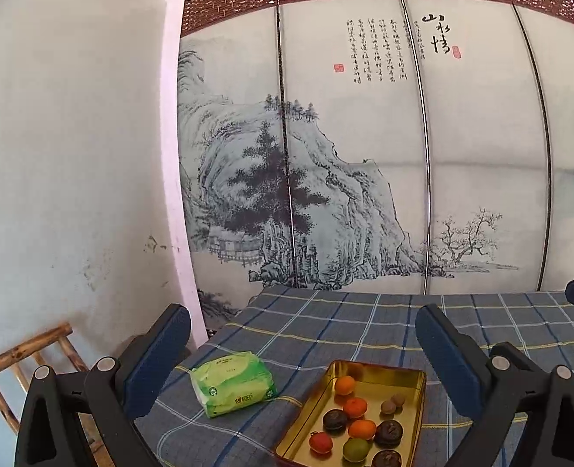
| excess range of the spot at pixel 197,316 relative to the spot at pixel 468,235 (millimeters) | 460 |
| excess range of the spot at pixel 202,248 relative to the spot at pixel 171,362 (millimeters) | 1049 |
| camera range to the spot at pixel 192,280 (millimeters) | 1200 |
| direct distance the spot at pixel 192,280–the spot at pixel 171,362 (millimeters) | 1194 |
| 3D distance between the spot at pixel 240,85 and the spot at pixel 475,61 (millimeters) | 902 |
| the spot at pixel 475,61 range from camera (millimeters) | 631 |
| the spot at pixel 240,85 depth value (millimeters) | 925 |
